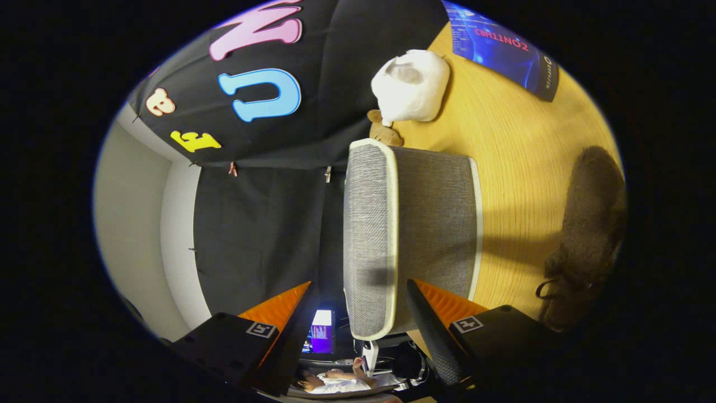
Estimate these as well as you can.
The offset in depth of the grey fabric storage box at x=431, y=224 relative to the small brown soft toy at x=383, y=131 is -33.0 centimetres.
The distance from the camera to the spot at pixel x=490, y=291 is 19.0 centimetres.
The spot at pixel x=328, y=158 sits 108.1 centimetres from the camera.
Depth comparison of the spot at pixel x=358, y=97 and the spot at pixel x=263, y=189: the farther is the spot at pixel x=263, y=189.
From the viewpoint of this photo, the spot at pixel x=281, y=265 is 103.9 centimetres away.
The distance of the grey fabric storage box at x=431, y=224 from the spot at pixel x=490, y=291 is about 15.5 centimetres.
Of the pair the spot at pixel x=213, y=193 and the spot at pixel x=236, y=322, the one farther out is the spot at pixel x=213, y=193.
